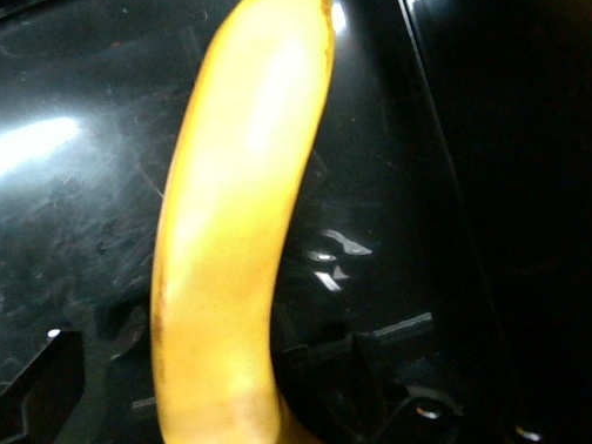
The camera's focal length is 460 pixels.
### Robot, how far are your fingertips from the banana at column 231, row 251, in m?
0.064

